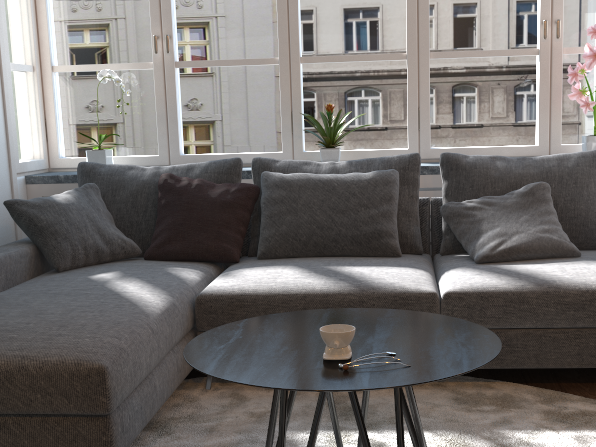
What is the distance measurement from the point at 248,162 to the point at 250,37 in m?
57.0

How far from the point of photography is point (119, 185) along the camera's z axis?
432cm

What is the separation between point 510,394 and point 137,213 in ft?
6.44

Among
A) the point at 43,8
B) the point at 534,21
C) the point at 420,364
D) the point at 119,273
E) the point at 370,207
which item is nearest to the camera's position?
the point at 420,364

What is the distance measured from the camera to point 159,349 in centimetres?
297

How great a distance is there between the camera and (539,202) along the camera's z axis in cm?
394

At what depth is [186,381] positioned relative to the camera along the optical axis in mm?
3634

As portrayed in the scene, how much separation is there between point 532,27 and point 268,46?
17323mm

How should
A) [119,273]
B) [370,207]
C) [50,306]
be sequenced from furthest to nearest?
[370,207] > [119,273] > [50,306]

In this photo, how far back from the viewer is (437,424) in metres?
3.00

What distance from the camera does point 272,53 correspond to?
60.3 meters

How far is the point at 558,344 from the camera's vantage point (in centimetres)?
329

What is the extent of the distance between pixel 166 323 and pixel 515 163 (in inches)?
75.7

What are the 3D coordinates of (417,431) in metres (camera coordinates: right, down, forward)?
(0.33, 0.57, 2.37)

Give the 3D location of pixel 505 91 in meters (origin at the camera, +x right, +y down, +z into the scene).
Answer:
(13.19, -8.34, 56.25)

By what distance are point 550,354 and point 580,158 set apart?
1.20 m

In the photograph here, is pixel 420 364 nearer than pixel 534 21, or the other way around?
pixel 420 364

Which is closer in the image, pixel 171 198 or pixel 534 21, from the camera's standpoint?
pixel 171 198

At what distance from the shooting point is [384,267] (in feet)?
12.1

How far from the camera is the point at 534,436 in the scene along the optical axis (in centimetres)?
285

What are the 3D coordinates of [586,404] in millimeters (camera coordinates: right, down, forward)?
(1052, 658, 3154)

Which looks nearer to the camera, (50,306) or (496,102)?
(50,306)

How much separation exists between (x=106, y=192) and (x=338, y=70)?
56.8 m
